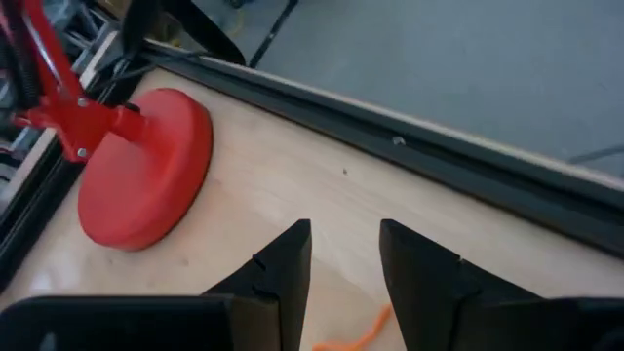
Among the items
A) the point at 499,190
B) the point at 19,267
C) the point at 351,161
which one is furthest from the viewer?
the point at 19,267

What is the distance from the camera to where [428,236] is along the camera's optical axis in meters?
0.144

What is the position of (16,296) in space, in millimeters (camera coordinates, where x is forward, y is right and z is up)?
(324, -308, -124)

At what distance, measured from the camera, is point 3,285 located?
0.342 meters

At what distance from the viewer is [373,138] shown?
16.1cm

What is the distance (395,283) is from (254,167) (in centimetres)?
14.4

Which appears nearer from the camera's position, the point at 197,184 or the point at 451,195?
the point at 451,195

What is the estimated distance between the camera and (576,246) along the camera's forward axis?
11.7 centimetres

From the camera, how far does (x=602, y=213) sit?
108mm

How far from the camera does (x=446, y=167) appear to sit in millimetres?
139

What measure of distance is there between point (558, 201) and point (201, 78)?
25.5 cm

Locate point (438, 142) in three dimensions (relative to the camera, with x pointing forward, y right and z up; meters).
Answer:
(0.141, 0.056, 0.015)

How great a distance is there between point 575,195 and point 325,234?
0.109m

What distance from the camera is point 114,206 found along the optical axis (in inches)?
9.41

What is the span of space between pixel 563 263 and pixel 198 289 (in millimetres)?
193

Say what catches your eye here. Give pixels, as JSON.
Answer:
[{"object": "orange rubber band", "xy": [362, 343]}]

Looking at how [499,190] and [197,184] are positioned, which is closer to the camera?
[499,190]

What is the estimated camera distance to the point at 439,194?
14.8cm
